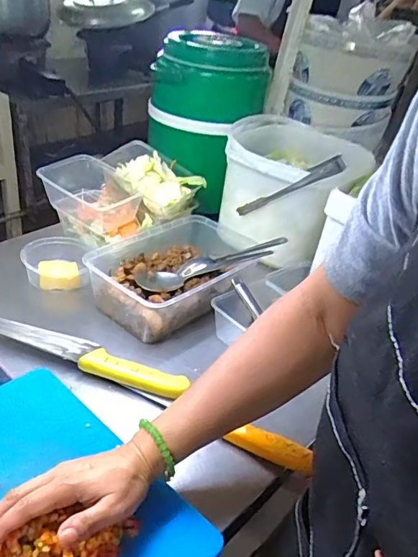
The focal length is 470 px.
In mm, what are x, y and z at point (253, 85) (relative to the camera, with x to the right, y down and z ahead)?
(70, -332, 950)

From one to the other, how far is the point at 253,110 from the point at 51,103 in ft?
3.665

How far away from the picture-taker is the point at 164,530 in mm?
384

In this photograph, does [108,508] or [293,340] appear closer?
[108,508]

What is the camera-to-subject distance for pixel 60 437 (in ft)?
1.494

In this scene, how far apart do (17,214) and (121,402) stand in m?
1.569

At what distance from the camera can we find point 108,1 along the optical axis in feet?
7.453

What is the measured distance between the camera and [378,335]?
8.21 inches

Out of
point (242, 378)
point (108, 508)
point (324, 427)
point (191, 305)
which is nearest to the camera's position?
point (324, 427)

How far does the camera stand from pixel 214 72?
893 millimetres

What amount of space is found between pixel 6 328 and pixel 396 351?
0.520 m

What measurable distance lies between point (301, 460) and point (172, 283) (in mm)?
316

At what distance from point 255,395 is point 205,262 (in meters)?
0.339

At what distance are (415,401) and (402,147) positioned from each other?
0.188 meters

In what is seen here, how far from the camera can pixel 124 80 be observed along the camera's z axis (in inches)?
87.66

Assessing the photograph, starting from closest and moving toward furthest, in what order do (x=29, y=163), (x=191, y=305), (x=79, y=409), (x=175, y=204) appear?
(x=79, y=409) → (x=191, y=305) → (x=175, y=204) → (x=29, y=163)

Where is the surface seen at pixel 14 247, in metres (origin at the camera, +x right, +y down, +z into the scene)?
(-0.336, -0.052, 0.787)

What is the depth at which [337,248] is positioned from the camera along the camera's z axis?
1.241 ft

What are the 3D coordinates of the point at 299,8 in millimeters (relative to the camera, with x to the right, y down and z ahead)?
(142, -443, 942)

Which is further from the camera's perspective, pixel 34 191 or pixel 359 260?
pixel 34 191

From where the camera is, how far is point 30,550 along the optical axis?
12.83 inches

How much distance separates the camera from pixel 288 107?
3.301ft
